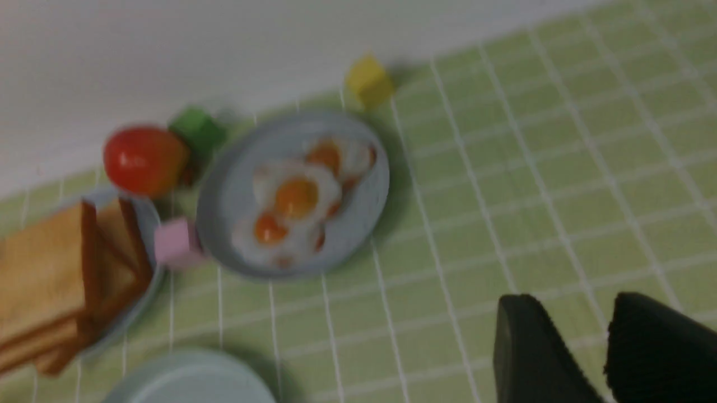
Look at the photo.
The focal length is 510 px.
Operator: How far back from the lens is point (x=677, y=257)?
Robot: Depth: 0.347 metres.
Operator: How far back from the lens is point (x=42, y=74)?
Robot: Depth: 0.496 metres.
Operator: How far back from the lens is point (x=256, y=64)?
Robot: Depth: 0.523 metres.
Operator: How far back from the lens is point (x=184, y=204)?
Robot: Depth: 0.507 metres.
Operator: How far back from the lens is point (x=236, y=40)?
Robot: Depth: 0.491 metres.
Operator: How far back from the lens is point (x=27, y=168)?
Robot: Depth: 0.609 metres.
